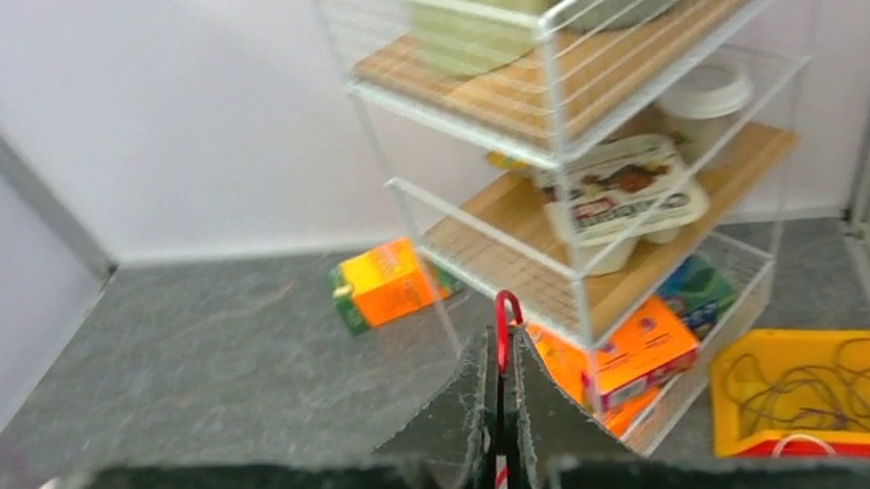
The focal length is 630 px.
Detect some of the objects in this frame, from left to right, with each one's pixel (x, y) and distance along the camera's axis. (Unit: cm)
orange box: [373, 288]; 78.0 cm
white wire shelf rack: [502, 237]; 42.6 cm
orange box: [653, 345]; 55.3 cm
white lidded cup: [699, 109]; 48.3 cm
white wire shelf rack: [750, 269]; 69.0 cm

